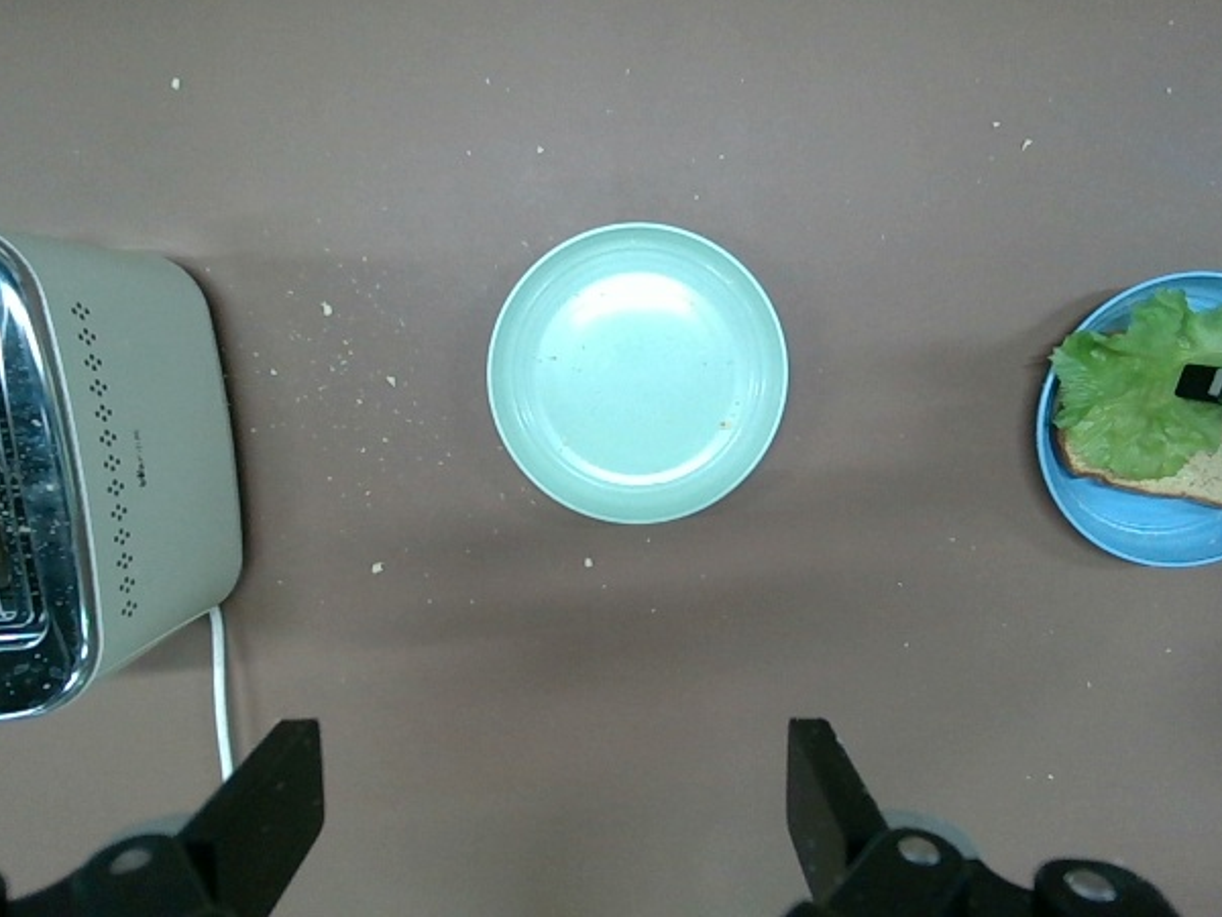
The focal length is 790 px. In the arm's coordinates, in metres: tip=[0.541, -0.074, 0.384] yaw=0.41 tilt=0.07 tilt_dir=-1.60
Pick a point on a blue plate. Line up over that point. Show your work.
Blue plate: at (638, 347)
Going straight down, the gripper lands at: (609, 443)
Gap right in the image ≈ 0.020 m
Gap up in the image ≈ 0.064 m
Image right, in the arm's axes = (cos(yaw), sin(yaw)) = (cos(0.41), sin(0.41)) = (0.917, 0.399)
Image up, in the arm's axes = (-sin(yaw), cos(yaw)) = (-0.399, 0.917)
Move = gap right × image right + gap up × image up = 0.020 × (0.917, 0.399) + 0.064 × (-0.399, 0.917) = (-0.007, 0.067) m
Goal = tip + move = (0.541, -0.074) + (-0.007, 0.067) = (0.534, -0.007) m
Distance to move = √((-0.007)² + 0.067²) = 0.067 m
Lined up before the move (within 0.02 m)? 0.067 ≥ 0.02, so no
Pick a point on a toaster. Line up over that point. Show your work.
Toaster: at (96, 538)
Going straight down, the gripper lands at: (609, 443)
Gap right in the image ≈ -0.250 m
Gap up in the image ≈ -0.019 m
Image right, in the arm's axes = (cos(yaw), sin(yaw)) = (cos(0.41), sin(0.41)) = (0.917, 0.399)
Image up, in the arm's axes = (-sin(yaw), cos(yaw)) = (-0.399, 0.917)
Move = gap right × image right + gap up × image up = -0.250 × (0.917, 0.399) + (-0.019) × (-0.399, 0.917) = (-0.222, -0.117) m
Goal = tip + move = (0.541, -0.074) + (-0.222, -0.117) = (0.319, -0.191) m
Distance to move = √((-0.222)² + (-0.117)²) = 0.251 m
Lined up before the move (within 0.02 m)? 0.251 ≥ 0.02, so no
